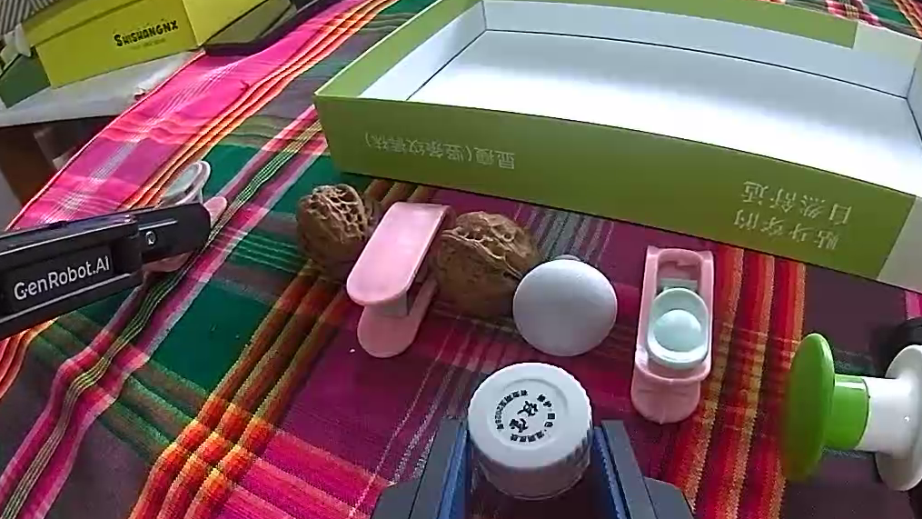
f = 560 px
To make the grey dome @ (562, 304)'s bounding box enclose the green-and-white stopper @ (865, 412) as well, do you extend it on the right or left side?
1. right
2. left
1
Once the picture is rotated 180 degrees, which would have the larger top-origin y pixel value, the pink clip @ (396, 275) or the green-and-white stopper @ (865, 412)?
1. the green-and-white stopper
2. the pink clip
2
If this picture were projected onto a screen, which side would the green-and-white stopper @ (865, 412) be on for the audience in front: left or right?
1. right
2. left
1
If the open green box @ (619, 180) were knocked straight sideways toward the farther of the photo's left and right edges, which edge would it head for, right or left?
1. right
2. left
2
